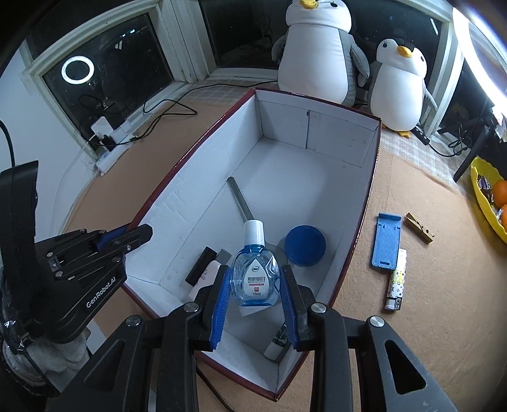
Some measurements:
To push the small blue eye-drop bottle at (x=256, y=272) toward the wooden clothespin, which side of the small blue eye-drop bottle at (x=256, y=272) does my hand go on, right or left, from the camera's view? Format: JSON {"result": "left"}
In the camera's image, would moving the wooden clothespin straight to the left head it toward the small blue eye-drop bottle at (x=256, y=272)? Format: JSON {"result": "yes"}
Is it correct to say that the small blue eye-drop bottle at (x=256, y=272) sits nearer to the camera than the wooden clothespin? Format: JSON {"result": "yes"}
